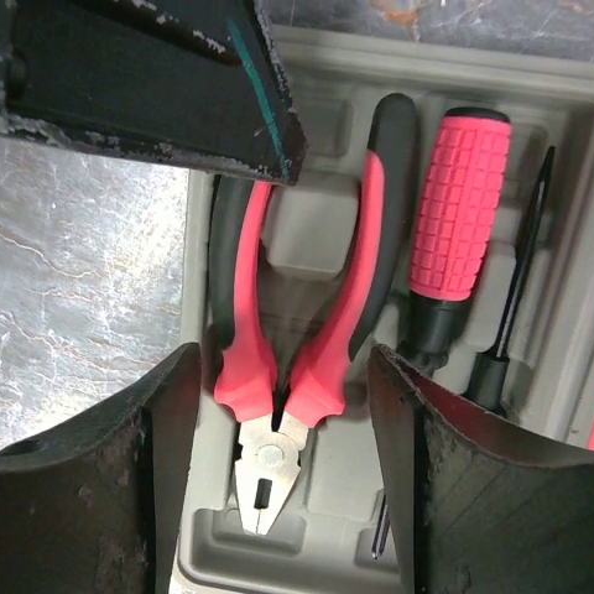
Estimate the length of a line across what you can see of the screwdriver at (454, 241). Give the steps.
Physical span ≈ 2.1 cm
Edge pixels: (415, 232), (485, 248)
Span in the image = √((485 - 415)² + (248 - 232)²) = 72 px
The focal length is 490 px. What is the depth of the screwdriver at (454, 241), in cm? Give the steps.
Distance = focal length · physical span / span in the image = 490 · 2.1 / 72 = 14.3 cm
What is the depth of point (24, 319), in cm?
19.1
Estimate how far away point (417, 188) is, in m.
0.149
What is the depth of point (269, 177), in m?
0.121
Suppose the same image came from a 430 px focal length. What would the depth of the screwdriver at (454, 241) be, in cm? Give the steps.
Distance = focal length · physical span / span in the image = 430 · 2.1 / 72 = 12.5 cm
